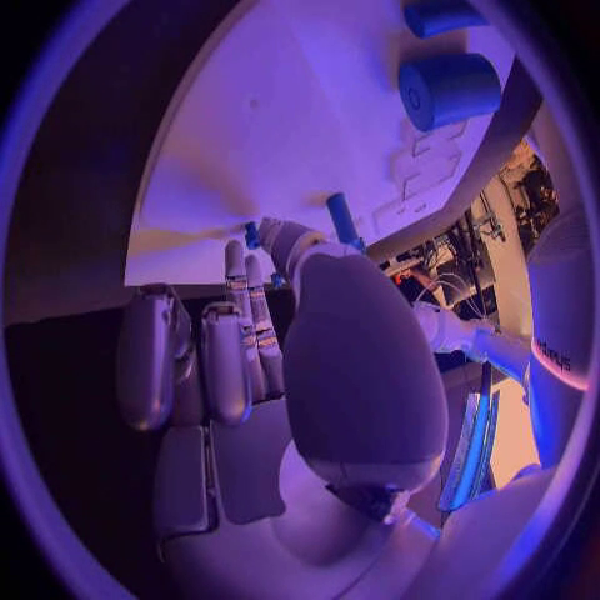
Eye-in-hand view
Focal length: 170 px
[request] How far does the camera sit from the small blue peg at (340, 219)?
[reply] 12.4 cm
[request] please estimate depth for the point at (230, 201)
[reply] 11.0 cm
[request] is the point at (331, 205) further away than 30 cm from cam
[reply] no
